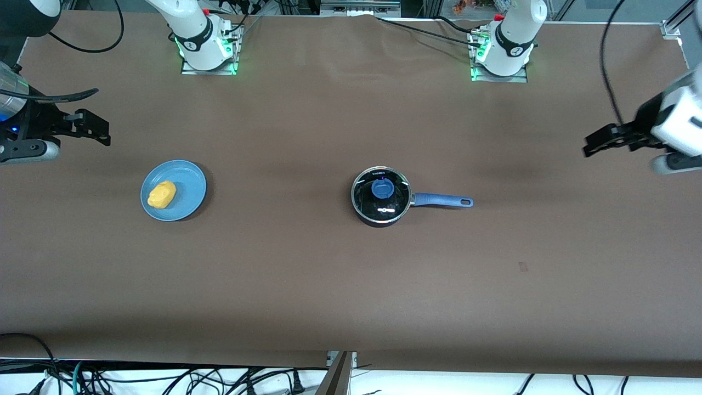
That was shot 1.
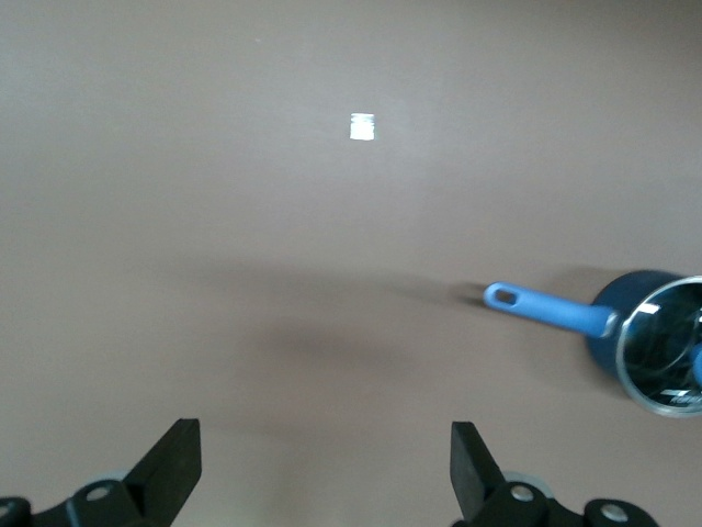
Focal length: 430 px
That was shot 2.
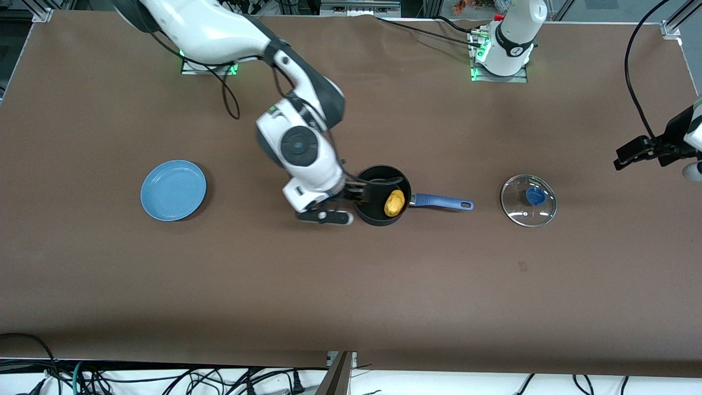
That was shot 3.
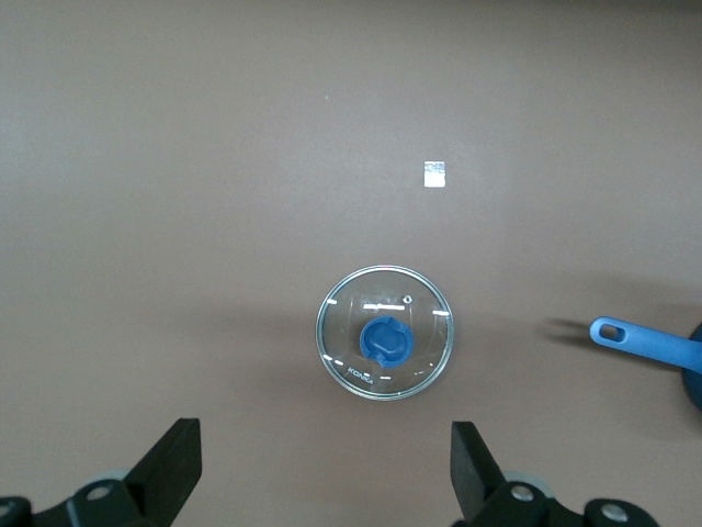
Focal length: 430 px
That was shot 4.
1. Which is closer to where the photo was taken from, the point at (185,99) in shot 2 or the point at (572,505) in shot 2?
The point at (185,99) in shot 2.
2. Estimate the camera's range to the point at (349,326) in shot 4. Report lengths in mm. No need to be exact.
Roughly 541 mm.
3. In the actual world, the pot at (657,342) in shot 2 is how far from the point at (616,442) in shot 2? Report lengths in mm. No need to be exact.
Roughly 163 mm.
